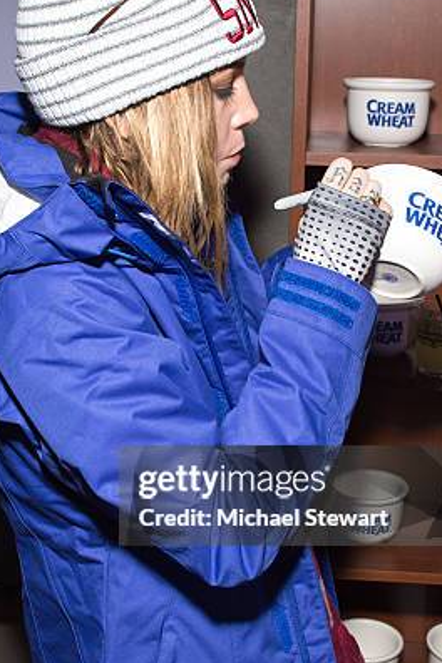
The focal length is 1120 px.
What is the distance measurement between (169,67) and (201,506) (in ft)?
1.48

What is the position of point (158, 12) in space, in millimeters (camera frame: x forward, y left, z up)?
(1164, 65, 331)

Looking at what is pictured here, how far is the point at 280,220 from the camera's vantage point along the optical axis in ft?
6.45

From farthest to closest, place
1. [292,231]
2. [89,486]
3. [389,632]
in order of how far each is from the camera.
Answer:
[389,632] > [292,231] > [89,486]

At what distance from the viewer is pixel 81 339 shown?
3.55 feet

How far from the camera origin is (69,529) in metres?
1.22

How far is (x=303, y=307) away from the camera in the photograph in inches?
45.9

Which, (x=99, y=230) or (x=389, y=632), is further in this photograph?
(x=389, y=632)

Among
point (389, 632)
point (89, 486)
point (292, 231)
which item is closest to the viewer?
point (89, 486)

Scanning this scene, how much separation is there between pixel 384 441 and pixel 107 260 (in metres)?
1.05

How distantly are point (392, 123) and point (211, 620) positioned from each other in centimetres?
80

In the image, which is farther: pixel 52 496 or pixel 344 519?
pixel 344 519

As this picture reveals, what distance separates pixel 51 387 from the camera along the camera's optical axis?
3.55ft

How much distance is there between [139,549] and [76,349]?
26 cm

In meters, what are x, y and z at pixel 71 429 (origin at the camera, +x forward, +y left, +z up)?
(1.08, 0.14, -0.09)

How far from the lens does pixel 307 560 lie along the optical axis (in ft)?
4.30

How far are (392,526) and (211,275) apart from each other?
0.83 meters

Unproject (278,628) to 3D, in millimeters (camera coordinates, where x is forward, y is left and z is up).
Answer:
(1306, -67, -345)

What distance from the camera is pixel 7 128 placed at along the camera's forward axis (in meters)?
1.28

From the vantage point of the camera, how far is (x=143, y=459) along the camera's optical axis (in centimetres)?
110

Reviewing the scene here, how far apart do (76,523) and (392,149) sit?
0.79m

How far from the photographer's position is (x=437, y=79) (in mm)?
1840

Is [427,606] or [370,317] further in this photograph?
[427,606]
